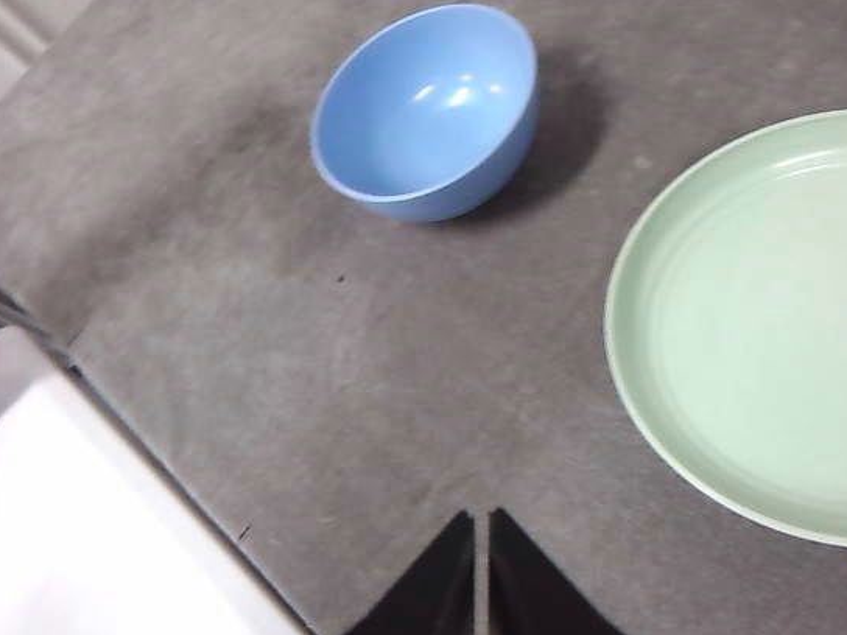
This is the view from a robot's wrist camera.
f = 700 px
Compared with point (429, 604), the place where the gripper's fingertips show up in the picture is higher.
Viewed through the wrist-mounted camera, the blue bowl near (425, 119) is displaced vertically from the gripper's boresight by 5.6 cm up.
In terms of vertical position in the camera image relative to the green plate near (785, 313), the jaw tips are further down.
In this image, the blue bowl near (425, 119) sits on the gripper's left.
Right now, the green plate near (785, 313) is 24.9 cm from the gripper tips.
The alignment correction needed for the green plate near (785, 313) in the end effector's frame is 14.0 cm right and 2.3 cm down.
